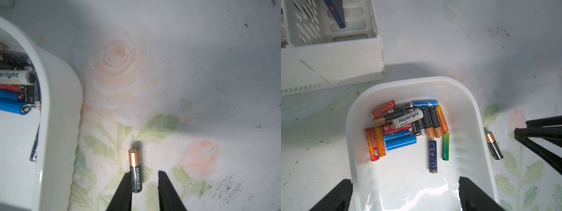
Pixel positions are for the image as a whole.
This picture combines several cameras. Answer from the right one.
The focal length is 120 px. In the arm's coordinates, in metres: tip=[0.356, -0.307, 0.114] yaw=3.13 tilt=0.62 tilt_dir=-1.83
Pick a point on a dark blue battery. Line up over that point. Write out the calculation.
Dark blue battery: pixel (432, 156)
Going straight down, the gripper lands at: (395, 153)
Offset right in the picture ~ 0.060 m
Offset up in the picture ~ -0.004 m
Picture right, in the arm's axes = (cos(yaw), sin(yaw)) = (cos(3.13), sin(3.13)) = (-1.000, 0.012)
Picture up, in the arm's axes = (-sin(yaw), cos(yaw)) = (-0.012, -1.000)
Move = offset right * picture right + offset up * picture up = 0.060 * (-1.000, 0.012) + (-0.004) * (-0.012, -1.000) = (-0.060, 0.005) m
Goal = tip + move = (0.356, -0.307) + (-0.060, 0.005) = (0.296, -0.302) m
Distance to move = sqrt((-0.060)**2 + 0.005**2) = 0.060 m
Lined up to begin with (within 0.02 m)? 0.060 >= 0.02, so no
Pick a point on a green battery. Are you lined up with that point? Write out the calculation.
Green battery: pixel (445, 146)
Going straight down, the gripper lands at: (395, 153)
Offset right in the picture ~ 0.084 m
Offset up in the picture ~ 0.010 m
Picture right, in the arm's axes = (cos(yaw), sin(yaw)) = (cos(3.13), sin(3.13)) = (-1.000, 0.012)
Picture up, in the arm's axes = (-sin(yaw), cos(yaw)) = (-0.012, -1.000)
Move = offset right * picture right + offset up * picture up = 0.084 * (-1.000, 0.012) + 0.010 * (-0.012, -1.000) = (-0.084, -0.009) m
Goal = tip + move = (0.356, -0.307) + (-0.084, -0.009) = (0.272, -0.316) m
Distance to move = sqrt((-0.084)**2 + (-0.009)**2) = 0.084 m
Lined up (within 0.02 m)? 0.084 >= 0.02, so no
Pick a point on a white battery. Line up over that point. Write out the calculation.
White battery: pixel (407, 117)
Going straight down, the gripper lands at: (395, 153)
Offset right in the picture ~ 0.016 m
Offset up in the picture ~ 0.052 m
Picture right, in the arm's axes = (cos(yaw), sin(yaw)) = (cos(3.13), sin(3.13)) = (-1.000, 0.012)
Picture up, in the arm's axes = (-sin(yaw), cos(yaw)) = (-0.012, -1.000)
Move = offset right * picture right + offset up * picture up = 0.016 * (-1.000, 0.012) + 0.052 * (-0.012, -1.000) = (-0.017, -0.052) m
Goal = tip + move = (0.356, -0.307) + (-0.017, -0.052) = (0.339, -0.359) m
Distance to move = sqrt((-0.017)**2 + (-0.052)**2) = 0.055 m
Lined up to begin with (within 0.02 m)? 0.055 >= 0.02, so no
